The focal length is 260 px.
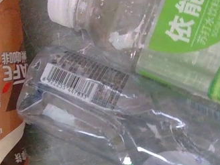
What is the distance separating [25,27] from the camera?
0.661ft

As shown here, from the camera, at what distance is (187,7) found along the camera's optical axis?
0.13m

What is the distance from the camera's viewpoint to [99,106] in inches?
5.50

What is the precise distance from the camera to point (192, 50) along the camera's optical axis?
12.9 cm

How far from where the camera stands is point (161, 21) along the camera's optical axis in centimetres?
13.1

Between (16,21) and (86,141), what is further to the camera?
(16,21)

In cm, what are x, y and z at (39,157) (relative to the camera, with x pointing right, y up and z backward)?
(-5.4, -5.8, -20.2)

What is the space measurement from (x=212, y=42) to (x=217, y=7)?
0.057 ft

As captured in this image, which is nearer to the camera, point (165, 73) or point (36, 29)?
point (165, 73)

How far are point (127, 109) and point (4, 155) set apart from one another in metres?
0.09

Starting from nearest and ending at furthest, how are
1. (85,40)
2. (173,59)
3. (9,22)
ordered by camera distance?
1. (173,59)
2. (9,22)
3. (85,40)

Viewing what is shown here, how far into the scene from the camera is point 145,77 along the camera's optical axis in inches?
5.87

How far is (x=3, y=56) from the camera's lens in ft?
0.52

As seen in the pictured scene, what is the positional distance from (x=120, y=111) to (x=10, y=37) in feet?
0.27

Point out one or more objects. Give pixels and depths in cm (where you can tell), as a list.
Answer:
- crushed clear bottle (147,135)
- green-labelled bottle (194,41): 12.9 cm

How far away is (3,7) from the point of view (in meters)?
0.16

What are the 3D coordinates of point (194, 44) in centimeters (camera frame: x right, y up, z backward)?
(4.1, 1.9, -12.9)

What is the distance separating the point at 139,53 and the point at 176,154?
56 mm
